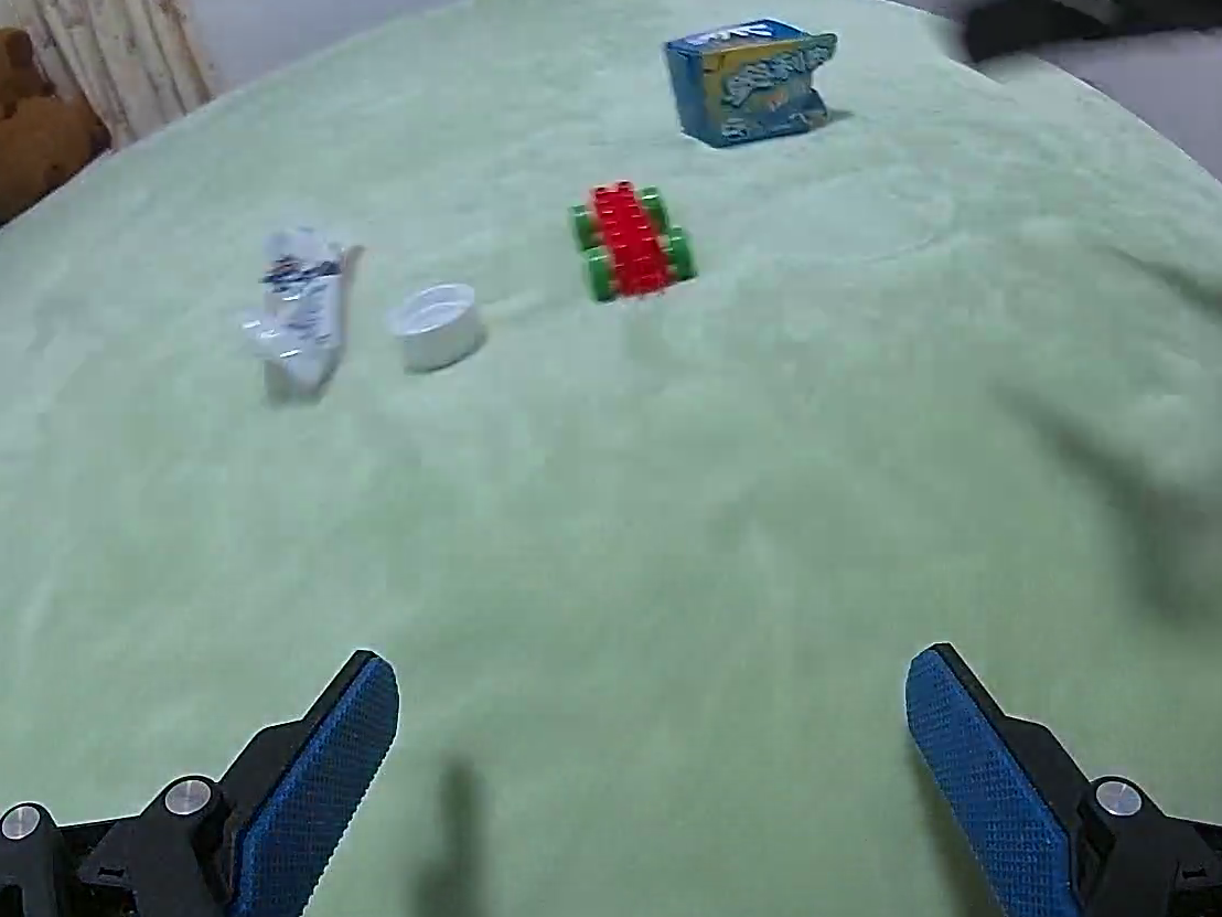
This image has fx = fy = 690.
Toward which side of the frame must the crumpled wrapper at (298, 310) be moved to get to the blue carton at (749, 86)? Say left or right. right
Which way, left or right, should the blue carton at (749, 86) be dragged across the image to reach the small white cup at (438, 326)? left
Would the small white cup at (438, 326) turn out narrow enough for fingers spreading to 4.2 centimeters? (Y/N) Y
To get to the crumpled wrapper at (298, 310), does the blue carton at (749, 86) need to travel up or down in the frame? down
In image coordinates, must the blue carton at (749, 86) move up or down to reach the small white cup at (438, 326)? down
